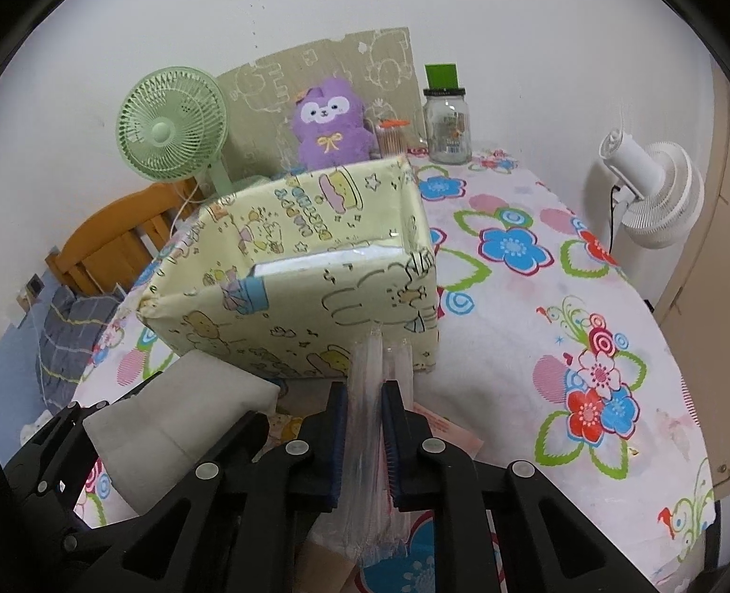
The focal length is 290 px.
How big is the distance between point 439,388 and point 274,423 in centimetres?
10.8

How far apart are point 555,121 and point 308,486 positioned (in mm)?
772

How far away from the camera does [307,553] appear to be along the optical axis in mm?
105

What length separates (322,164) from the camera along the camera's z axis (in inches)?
18.42

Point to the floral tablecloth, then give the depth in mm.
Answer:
(531, 324), 202 mm

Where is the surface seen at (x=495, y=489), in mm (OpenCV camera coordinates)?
(35, 50, 58)

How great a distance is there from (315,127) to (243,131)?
0.221 m

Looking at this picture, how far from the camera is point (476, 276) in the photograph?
251 mm

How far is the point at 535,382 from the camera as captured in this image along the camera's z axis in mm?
168

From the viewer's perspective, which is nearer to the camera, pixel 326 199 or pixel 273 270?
pixel 326 199

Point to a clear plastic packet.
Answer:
(373,447)

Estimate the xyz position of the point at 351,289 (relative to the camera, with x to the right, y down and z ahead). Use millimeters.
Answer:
(-6, -3, 137)

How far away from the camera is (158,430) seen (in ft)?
0.279

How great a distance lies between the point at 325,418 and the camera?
0.293ft

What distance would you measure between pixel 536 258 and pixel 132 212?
0.935 metres

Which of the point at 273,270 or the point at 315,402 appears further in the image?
the point at 273,270

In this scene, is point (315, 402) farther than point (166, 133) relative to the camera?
No

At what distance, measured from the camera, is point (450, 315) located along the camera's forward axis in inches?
8.84

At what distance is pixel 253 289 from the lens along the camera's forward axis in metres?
0.139
